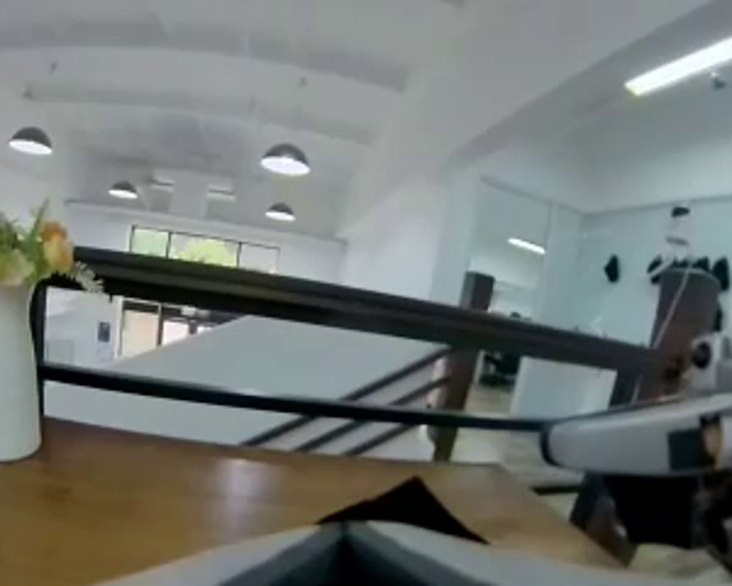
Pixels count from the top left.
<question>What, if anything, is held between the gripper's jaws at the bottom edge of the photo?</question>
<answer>Nothing clearly visible</answer>
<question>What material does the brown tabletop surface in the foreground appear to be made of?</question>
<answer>Wood</answer>
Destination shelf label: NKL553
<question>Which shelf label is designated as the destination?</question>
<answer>The designated destination shelf label is NKL553.</answer>
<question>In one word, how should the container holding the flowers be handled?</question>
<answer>Gently</answer>
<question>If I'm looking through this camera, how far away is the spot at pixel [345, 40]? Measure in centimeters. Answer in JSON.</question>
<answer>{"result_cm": 338}</answer>
